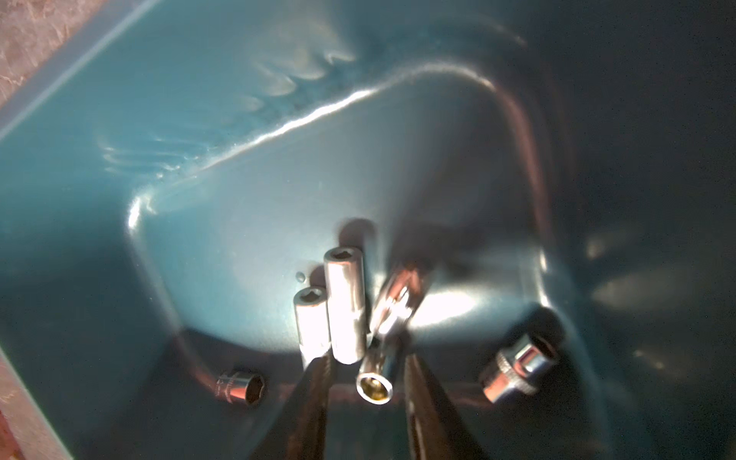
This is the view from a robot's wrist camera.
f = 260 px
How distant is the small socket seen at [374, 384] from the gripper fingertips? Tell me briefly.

Around 1.9 centimeters to the small socket seen at [374, 384].

